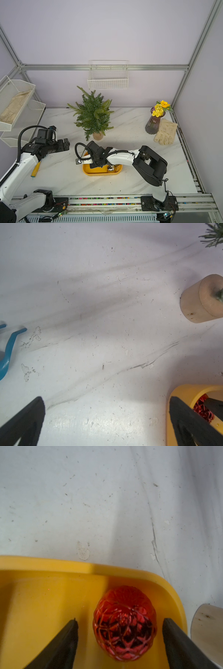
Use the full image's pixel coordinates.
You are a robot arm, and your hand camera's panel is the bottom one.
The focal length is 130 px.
Prompt: What's the range from the camera to the faceted red ornament located at <124, 623>? Roughly is fine.
Response: 10 cm

